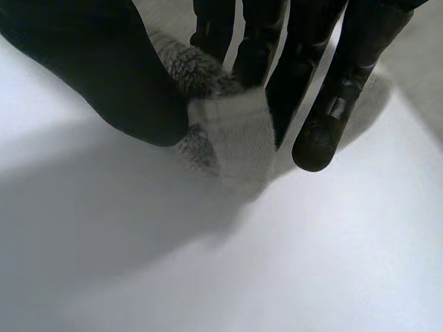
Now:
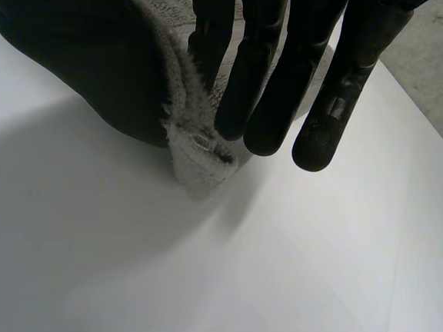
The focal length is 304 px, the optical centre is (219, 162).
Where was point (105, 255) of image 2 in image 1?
out of view
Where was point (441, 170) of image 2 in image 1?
out of view
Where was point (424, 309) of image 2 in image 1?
out of view
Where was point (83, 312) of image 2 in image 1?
out of view
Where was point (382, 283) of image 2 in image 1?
out of view
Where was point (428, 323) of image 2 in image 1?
out of view
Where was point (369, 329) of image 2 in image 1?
out of view
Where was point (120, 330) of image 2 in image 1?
out of view
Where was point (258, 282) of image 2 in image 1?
out of view
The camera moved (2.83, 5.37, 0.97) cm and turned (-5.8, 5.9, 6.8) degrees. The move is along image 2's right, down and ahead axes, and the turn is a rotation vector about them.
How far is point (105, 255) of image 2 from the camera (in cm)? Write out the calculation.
Same point in image 1: out of view, so can't triangulate
Depth by eye ≈ 11.7 cm
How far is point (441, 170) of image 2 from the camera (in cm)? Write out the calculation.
Same point in image 1: out of view, so can't triangulate
Depth by eye ≈ 47.5 cm
